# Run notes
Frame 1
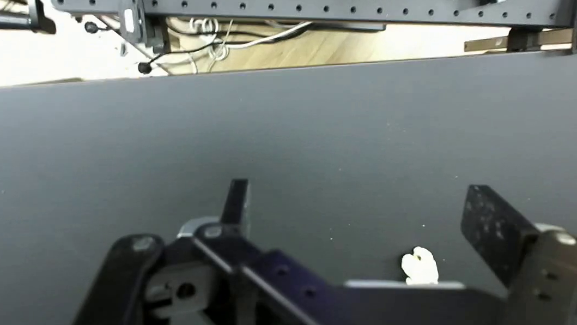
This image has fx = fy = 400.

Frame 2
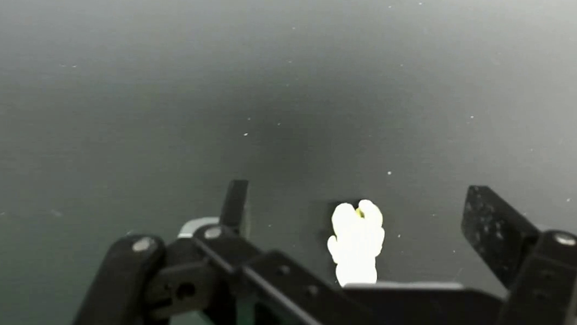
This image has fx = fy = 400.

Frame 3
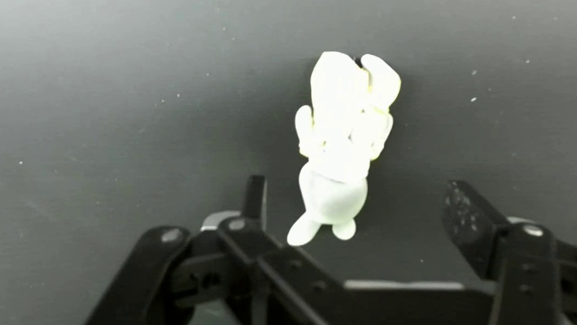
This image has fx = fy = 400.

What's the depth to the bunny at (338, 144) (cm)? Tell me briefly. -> Looks like 19.9 cm.
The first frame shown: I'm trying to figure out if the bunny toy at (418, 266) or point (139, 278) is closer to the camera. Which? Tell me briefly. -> Point (139, 278), it seems.
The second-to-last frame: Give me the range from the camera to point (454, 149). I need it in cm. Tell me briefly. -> Approximately 32.1 cm.
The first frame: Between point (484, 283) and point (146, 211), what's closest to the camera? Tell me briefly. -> Going with point (146, 211).
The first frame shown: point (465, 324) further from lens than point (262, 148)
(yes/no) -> No.
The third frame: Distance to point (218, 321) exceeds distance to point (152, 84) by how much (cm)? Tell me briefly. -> by 5.8 cm
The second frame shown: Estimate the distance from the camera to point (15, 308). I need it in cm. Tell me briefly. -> Maybe 40.7 cm.
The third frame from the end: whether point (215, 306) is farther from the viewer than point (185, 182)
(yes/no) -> No.
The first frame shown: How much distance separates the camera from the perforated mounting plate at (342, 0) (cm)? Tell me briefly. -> About 43.7 cm.
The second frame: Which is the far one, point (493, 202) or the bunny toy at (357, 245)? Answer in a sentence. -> It would be the bunny toy at (357, 245).
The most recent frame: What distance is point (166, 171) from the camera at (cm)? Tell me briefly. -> About 22.2 cm.
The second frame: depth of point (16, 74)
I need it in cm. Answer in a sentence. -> Point (16, 74) sits about 32.1 cm away.
